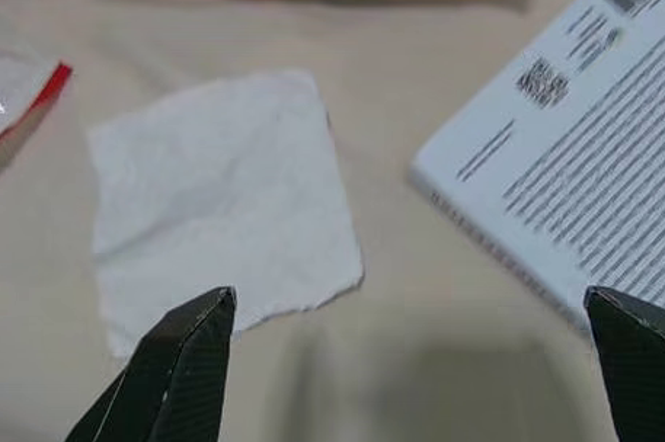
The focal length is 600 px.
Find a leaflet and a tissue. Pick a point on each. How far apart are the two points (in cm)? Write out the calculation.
Leaflet: pixel (664, 135), depth ≈ 21.2 cm
Tissue: pixel (220, 201), depth ≈ 22.8 cm
Gap in the image plane ≈ 16.3 cm
Depth gap = 22.8 - 21.2 = 1.6 cm
Straight-line distance = √(gap in the image plane² + depth gap²) = √(16.3² + 1.6²) = 16.4 cm
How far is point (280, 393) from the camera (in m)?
0.20
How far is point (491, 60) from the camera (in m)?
0.24
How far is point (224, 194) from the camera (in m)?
0.23
